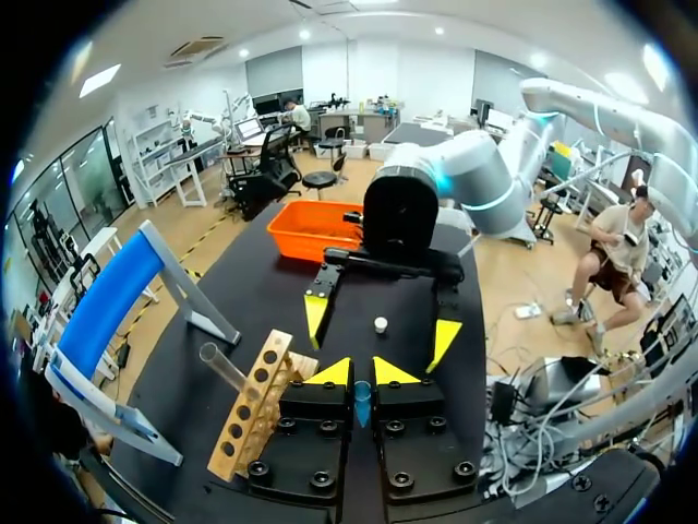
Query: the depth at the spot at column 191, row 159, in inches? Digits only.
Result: 76.4
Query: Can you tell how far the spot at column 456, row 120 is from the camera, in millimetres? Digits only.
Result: 3548
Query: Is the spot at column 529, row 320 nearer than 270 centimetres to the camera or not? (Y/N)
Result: Y
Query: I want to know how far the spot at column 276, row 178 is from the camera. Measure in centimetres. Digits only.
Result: 150.1
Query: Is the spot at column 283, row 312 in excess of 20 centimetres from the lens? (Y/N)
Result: Y
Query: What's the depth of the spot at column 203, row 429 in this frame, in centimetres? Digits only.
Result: 26.4
